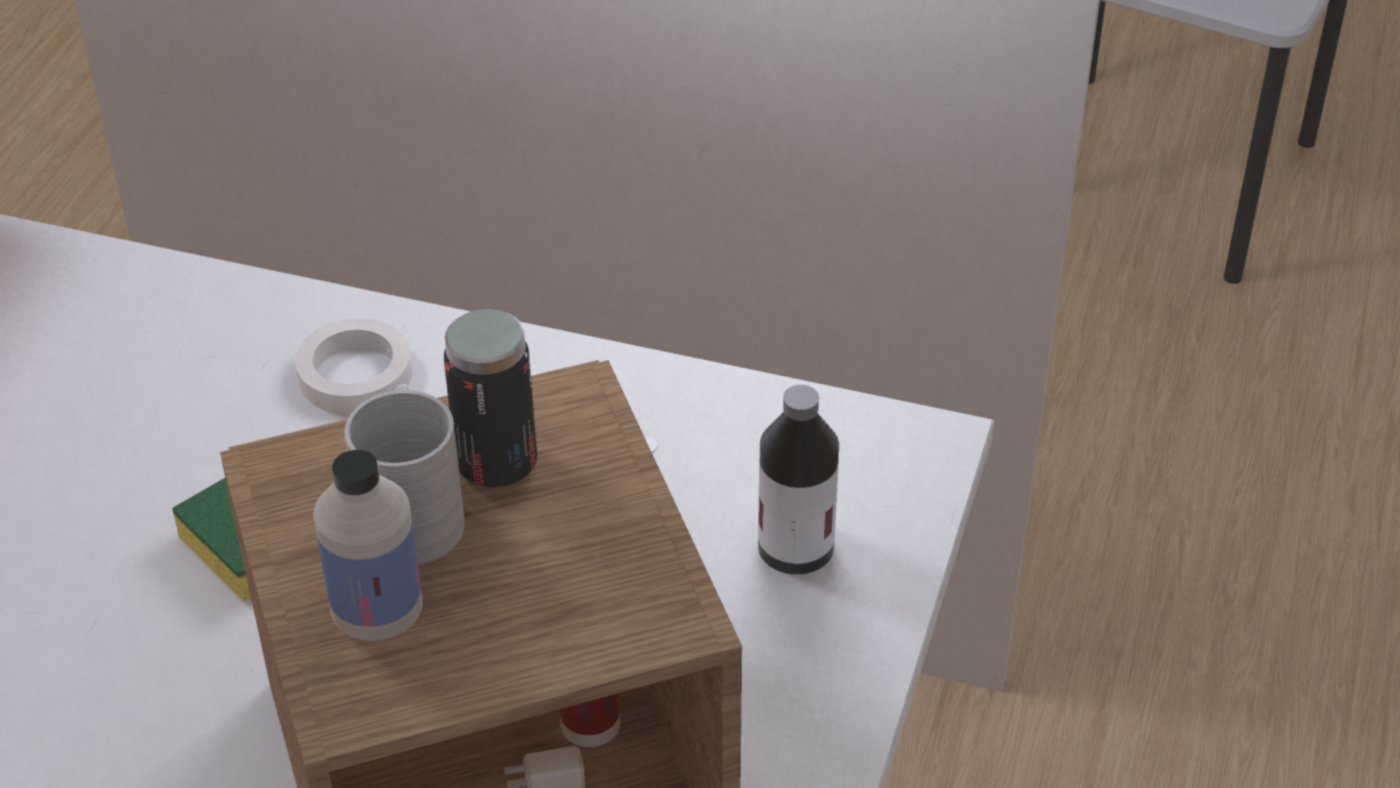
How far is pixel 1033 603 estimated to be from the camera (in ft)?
9.802

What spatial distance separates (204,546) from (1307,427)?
5.912ft

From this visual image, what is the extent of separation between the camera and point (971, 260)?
95.33 inches

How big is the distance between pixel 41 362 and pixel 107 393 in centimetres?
8.4

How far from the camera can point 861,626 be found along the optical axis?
193.9 cm

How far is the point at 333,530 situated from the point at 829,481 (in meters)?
0.541

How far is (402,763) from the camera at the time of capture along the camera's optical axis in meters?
1.819

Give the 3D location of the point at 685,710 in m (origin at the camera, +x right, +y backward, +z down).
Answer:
(-0.011, -1.736, 0.242)

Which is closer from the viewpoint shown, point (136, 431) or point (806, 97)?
point (136, 431)

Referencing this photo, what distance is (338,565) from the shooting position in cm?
152.4

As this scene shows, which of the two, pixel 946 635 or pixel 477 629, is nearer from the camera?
pixel 477 629

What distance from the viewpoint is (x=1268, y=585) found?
300.8 centimetres

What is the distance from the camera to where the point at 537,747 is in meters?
1.830

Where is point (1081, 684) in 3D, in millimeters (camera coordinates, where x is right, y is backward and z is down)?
(486, -2889, 370)

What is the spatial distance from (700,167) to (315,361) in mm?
510

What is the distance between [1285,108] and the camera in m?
3.768

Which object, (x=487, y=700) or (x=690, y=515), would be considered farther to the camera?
(x=690, y=515)
